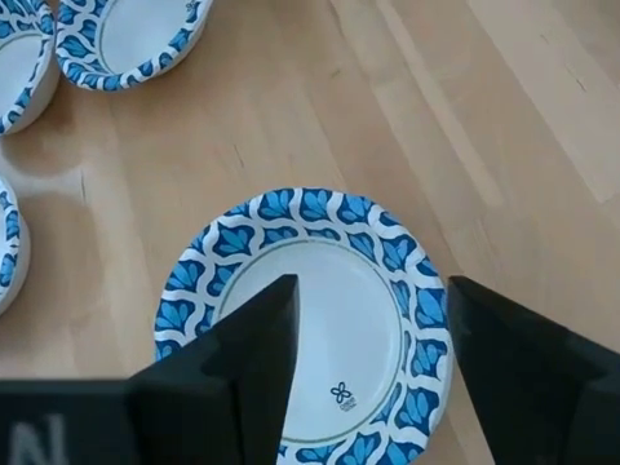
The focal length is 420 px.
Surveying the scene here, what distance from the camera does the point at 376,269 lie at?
262 millimetres

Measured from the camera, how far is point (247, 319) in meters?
0.082

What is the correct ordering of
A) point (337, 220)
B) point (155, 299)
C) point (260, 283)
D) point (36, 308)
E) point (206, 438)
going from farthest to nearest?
1. point (36, 308)
2. point (155, 299)
3. point (260, 283)
4. point (337, 220)
5. point (206, 438)

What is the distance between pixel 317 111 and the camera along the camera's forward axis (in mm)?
348

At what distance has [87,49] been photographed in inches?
17.16

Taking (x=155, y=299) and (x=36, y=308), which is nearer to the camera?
(x=155, y=299)

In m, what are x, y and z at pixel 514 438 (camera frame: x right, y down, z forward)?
(0.038, 0.038, 0.075)

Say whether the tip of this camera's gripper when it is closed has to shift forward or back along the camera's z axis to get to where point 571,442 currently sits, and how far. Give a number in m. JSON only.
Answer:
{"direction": "back", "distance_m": 0.048}

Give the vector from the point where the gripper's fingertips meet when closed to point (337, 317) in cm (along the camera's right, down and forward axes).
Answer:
(0.4, 3.7, 16.8)

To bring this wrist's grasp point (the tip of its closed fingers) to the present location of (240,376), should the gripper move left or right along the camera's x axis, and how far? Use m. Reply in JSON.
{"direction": "left", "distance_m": 0.026}

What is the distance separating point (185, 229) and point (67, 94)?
0.240 metres

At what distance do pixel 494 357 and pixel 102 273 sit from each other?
1.253 feet

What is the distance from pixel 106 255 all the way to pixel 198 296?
6.51 inches

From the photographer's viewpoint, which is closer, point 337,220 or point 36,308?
point 337,220

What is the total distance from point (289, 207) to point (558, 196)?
17.7 cm

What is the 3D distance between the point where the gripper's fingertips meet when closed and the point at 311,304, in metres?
0.179

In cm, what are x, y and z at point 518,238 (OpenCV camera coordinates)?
(13.8, 0.4, 27.2)

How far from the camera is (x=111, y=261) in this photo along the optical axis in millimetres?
388

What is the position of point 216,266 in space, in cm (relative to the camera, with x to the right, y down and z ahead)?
(-6.1, 2.2, 27.7)

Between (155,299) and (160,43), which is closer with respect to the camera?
(155,299)

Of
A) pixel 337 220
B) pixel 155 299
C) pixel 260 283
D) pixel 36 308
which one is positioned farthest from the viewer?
pixel 36 308

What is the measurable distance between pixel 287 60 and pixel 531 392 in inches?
14.05

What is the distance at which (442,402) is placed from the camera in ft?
0.674

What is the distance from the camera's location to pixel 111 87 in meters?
0.382

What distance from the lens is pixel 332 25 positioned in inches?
14.33

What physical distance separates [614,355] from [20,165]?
55.3 cm

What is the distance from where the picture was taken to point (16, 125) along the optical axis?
1.428 feet
